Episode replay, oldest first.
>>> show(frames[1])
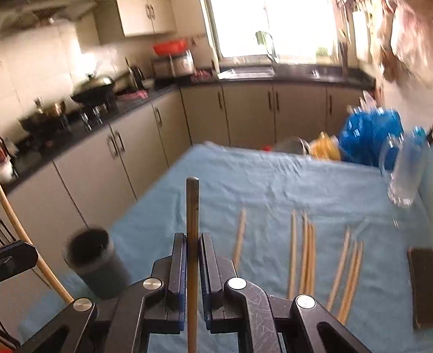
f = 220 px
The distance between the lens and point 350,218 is 0.40 meters.
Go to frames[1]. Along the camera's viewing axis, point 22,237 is 0.11 meters out.
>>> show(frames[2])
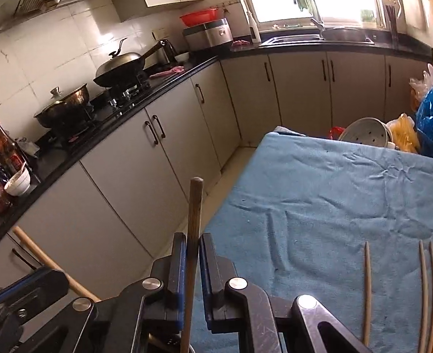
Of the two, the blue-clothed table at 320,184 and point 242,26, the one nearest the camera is the blue-clothed table at 320,184.
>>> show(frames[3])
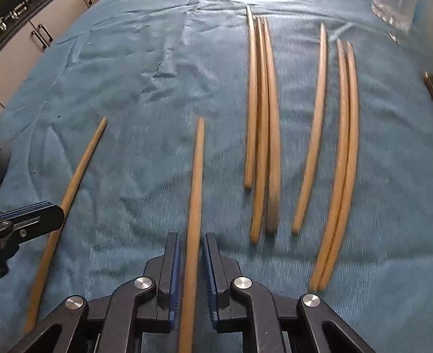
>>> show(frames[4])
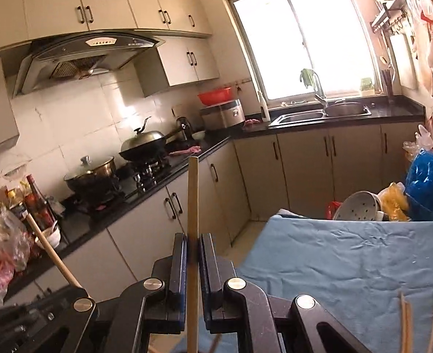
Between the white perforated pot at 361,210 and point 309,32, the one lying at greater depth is point 309,32.
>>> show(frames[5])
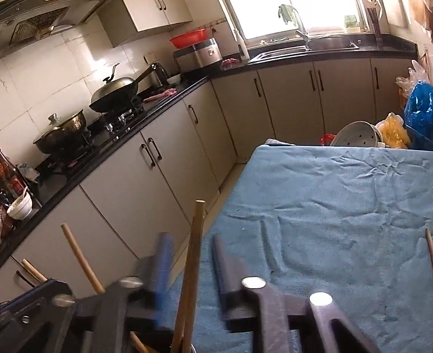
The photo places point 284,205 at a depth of 0.38 meters.
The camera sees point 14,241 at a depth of 0.50 meters.
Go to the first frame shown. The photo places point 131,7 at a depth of 1.31 meters.
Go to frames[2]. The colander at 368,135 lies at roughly 0.68 meters from the camera.
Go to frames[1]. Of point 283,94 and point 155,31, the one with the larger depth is point 155,31.
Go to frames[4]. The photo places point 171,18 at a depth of 1.43 meters.
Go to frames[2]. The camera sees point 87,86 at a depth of 1.17 meters.
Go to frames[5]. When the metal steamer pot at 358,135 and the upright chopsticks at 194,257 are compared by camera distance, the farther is the metal steamer pot.
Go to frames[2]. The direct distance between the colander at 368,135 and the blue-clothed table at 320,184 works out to 0.51 meters.
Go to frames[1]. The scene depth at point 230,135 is 1.74 meters.
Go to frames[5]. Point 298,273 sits 0.27 meters from the camera.
